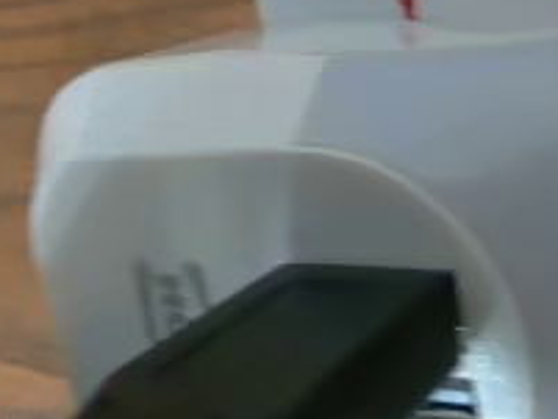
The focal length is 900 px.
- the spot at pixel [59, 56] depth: 7 inches.
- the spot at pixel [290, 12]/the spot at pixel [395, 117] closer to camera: The spot at pixel [395, 117].
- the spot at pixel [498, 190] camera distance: 3 inches.
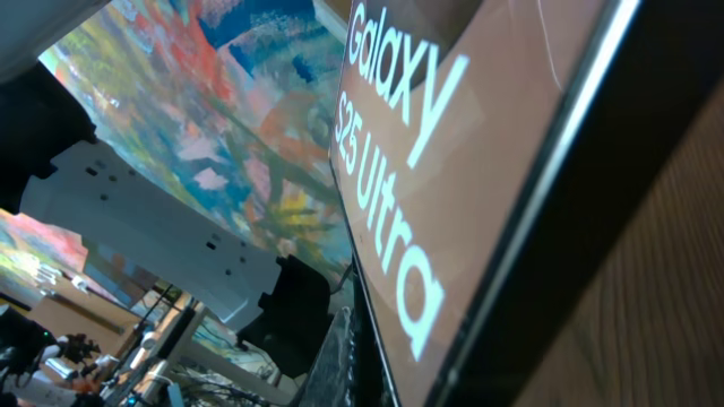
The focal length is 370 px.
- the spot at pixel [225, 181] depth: 49 inches.
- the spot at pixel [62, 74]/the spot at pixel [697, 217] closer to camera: The spot at pixel [697, 217].
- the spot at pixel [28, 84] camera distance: 11 inches.
